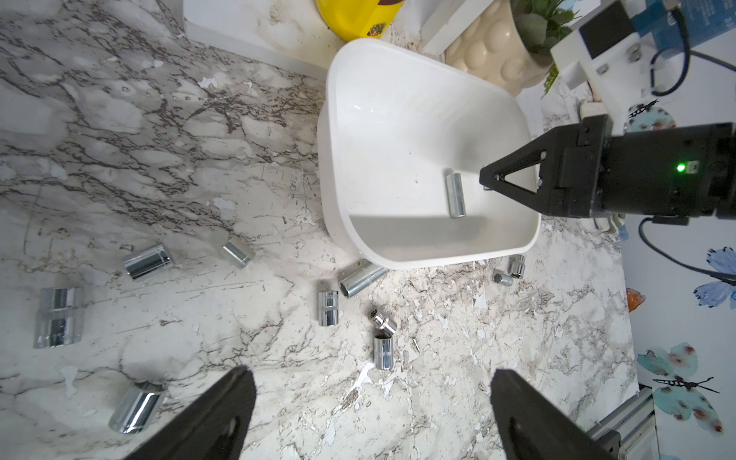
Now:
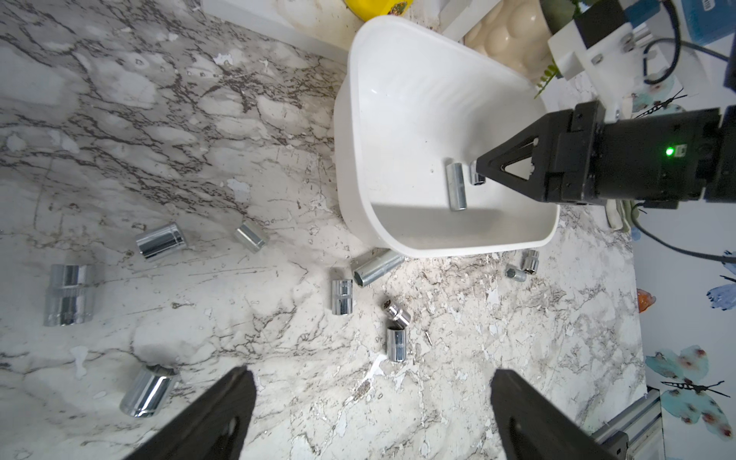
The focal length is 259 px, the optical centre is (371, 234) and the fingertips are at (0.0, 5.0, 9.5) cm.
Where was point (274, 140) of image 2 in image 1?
[259, 158]
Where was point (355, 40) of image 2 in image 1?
[334, 60]
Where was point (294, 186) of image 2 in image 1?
[280, 202]
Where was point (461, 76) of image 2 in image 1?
[441, 90]
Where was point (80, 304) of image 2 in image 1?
[69, 325]
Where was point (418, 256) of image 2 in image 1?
[398, 267]
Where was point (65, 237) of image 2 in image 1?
[54, 260]
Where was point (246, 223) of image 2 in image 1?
[231, 240]
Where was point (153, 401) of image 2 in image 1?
[141, 417]
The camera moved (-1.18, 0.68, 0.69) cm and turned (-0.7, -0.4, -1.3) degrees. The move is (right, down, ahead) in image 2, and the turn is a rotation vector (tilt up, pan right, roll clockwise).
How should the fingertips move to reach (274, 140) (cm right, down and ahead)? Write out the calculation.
Same point in image 1: (259, 158)
Lens distortion: small
Corrected for the turn = (259, 158) rotated by (0.7, 0.4, 1.3) degrees = (263, 152)
Shift in y = 152 - 140 = 12 px
Pixels from centre = 152 - 234 = -82 px
Depth = (focal length * move down - pixels from centre * move ahead) / shift = (259 * 0.68 - (-82) * 0.69) / 12 = (176.12 - (-56.58)) / 12 = 232.7 / 12 = 19.4 cm
Right of the camera: about -7.3 cm
Down from the camera: about -6.6 cm
Offset = (right, down, depth) - fingertips = (-7.3, -6.6, 19.4) - (0.0, 5.0, 9.5) = (-7.3, -11.6, 9.9) cm
Between the fingers? no
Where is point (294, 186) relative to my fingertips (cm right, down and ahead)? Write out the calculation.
Same point in image 1: (280, 202)
Lens distortion: small, but non-square pixels can throw off triangulation
Estimated depth: about 20.6 cm
Right of the camera: about -6.1 cm
Down from the camera: about -3.6 cm
Offset = (right, down, depth) - fingertips = (-6.1, -3.6, 20.6) - (0.0, 5.0, 9.5) = (-6.1, -8.6, 11.1) cm
Between the fingers? no
